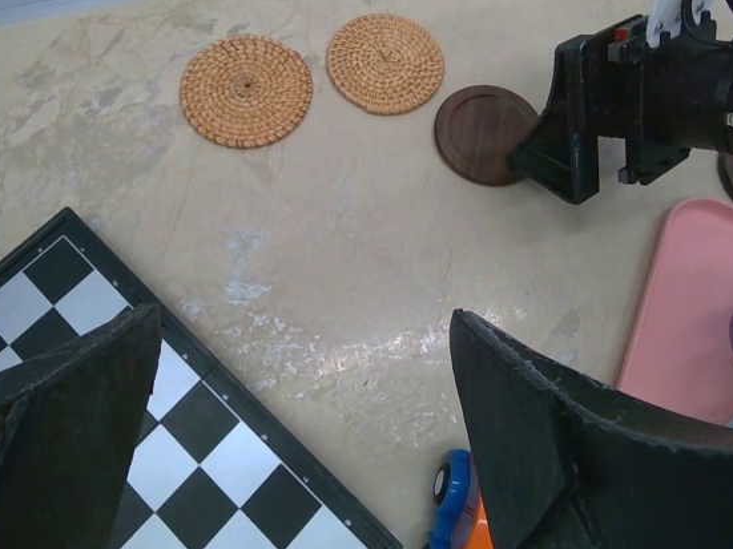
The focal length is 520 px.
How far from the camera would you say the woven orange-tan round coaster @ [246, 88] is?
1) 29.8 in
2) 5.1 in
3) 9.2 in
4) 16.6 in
4)
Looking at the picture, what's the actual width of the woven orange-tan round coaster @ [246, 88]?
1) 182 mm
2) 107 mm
2)
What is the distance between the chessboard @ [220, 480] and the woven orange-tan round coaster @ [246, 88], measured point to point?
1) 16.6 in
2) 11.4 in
2)
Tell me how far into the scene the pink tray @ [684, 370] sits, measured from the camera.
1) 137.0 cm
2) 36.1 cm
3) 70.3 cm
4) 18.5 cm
2)
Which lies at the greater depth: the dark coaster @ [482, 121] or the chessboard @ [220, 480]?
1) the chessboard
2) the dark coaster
2)
